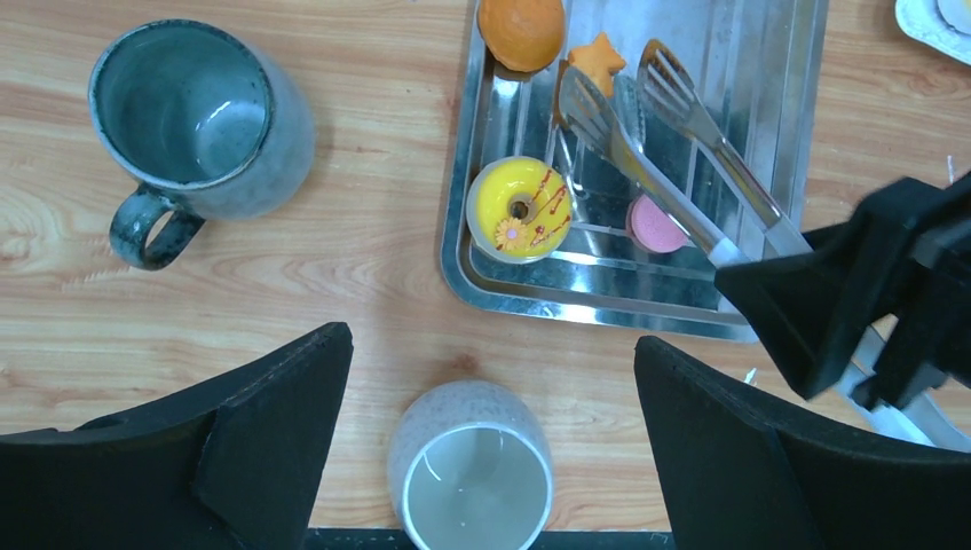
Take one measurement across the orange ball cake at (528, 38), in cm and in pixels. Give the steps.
Real size ≈ 5.4 cm
Edges: (482, 38), (563, 38)
Size in pixels = 563 − 482 = 81 px
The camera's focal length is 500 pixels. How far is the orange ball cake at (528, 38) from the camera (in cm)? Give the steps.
Distance from the camera = focal length × real size / size in pixels = 500 × 5.4 / 81 = 33.3 cm
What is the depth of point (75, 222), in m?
0.30
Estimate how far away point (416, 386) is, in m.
0.33
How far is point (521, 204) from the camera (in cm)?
31.3
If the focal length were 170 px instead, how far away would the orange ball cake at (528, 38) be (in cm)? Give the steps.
Distance from the camera = focal length × real size / size in pixels = 170 × 5.4 / 81 = 11.3 cm
